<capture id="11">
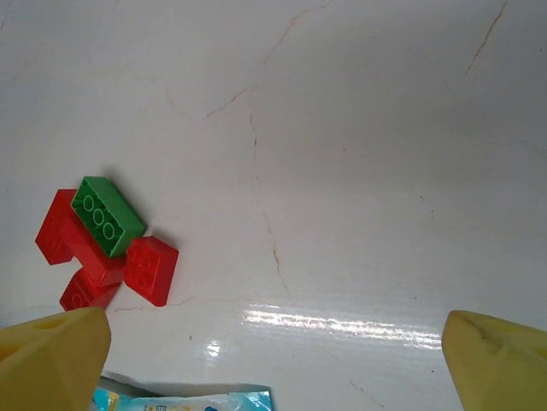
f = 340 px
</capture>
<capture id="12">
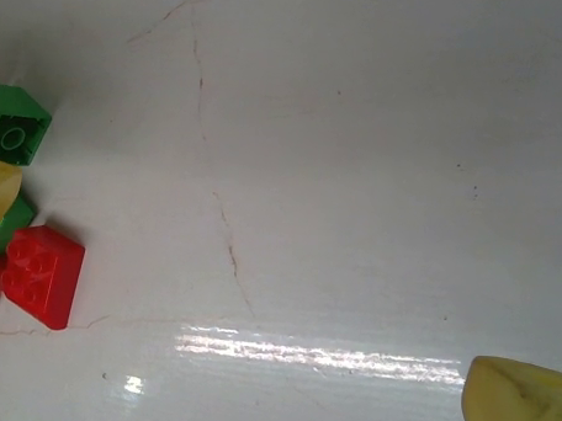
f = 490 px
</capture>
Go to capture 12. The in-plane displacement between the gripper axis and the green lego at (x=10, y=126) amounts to 10.4 centimetres left and 0.1 centimetres up.
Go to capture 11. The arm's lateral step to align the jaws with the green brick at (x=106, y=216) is 13.2 centimetres left.
